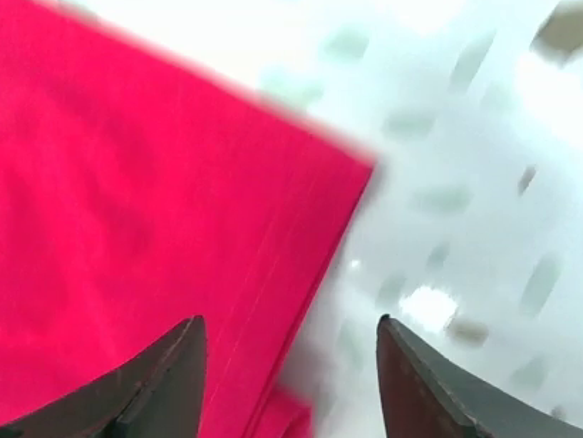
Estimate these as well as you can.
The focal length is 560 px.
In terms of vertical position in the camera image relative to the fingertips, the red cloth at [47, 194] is further up.
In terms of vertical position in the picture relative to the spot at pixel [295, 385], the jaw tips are further up.
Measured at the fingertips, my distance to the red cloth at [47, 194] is 11.6 centimetres.
